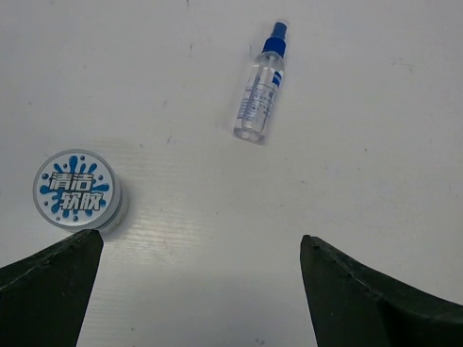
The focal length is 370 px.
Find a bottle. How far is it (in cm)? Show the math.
Position in the image: (260, 96)
Endpoints: (247, 140), (281, 21)
Span in the image = √((281 - 247)² + (140 - 21)²) = 124 px
Physical span ≈ 13.0 cm
Distance = focal length · physical span / span in the image = 370 · 13.0 / 124 = 38.8 cm
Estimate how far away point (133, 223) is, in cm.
35.2
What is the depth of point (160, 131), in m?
0.370
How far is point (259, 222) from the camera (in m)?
0.364
